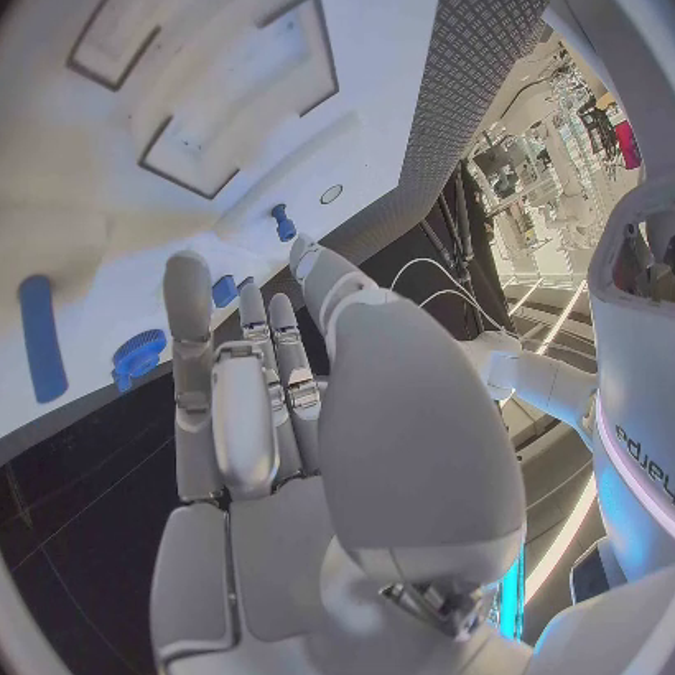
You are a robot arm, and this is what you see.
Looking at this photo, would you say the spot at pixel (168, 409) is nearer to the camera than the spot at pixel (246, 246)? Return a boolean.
false

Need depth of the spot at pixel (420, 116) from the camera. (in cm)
~14.0 cm

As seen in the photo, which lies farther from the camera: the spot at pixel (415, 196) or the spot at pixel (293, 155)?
the spot at pixel (415, 196)

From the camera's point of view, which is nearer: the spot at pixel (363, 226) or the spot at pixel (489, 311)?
the spot at pixel (363, 226)

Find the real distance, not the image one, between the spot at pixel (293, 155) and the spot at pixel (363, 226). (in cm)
~22.4 cm

